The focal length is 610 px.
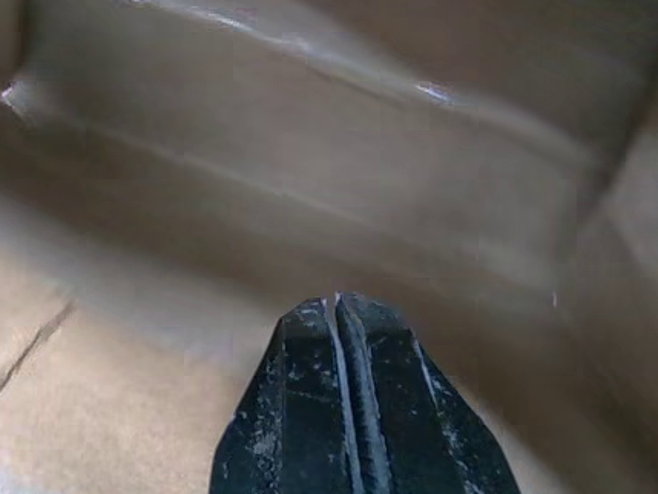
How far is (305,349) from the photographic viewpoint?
2.65 inches

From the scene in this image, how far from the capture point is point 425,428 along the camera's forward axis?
0.069 m

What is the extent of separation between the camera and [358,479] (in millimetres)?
63

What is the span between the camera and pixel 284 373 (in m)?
0.067

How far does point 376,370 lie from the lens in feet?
0.245

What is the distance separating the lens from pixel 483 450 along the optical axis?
0.068 m

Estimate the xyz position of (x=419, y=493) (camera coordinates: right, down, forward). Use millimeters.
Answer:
(9, 25, 62)

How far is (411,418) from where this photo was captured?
70 mm

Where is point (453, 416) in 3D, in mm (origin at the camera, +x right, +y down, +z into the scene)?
(14, 20, 71)

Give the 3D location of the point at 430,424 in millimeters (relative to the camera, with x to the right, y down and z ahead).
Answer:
(11, 20, 69)

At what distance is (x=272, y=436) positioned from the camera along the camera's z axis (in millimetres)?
56

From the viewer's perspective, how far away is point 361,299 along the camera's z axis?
0.283ft
